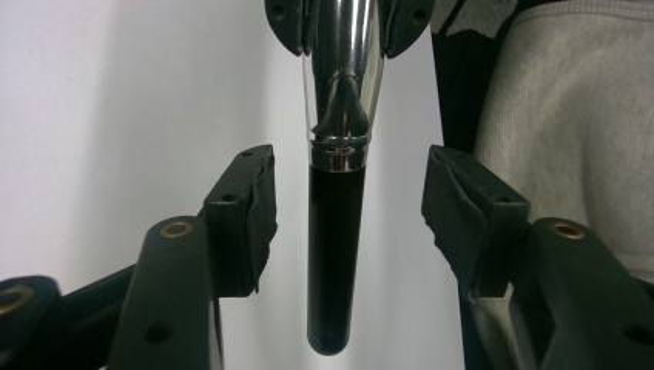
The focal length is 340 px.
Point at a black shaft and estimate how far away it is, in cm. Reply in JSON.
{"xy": [335, 188], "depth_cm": 8.5}
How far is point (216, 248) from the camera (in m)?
0.079
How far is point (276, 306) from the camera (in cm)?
17.5
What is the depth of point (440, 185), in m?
0.098
